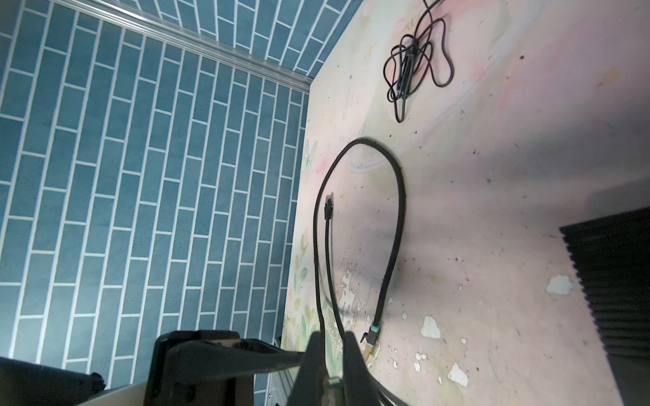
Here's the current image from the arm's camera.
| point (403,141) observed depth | 0.26 m |
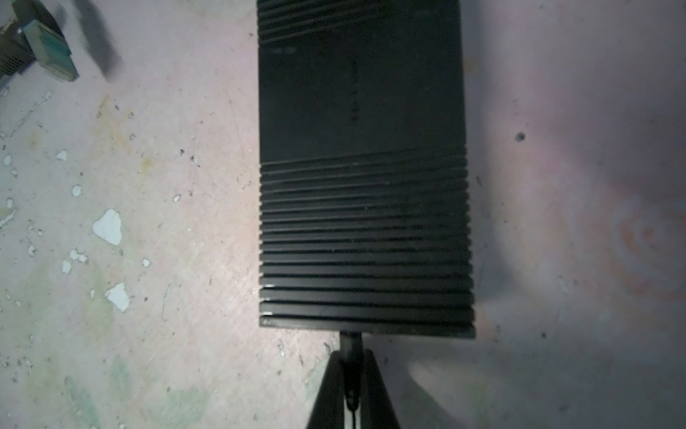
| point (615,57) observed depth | 0.08 m |
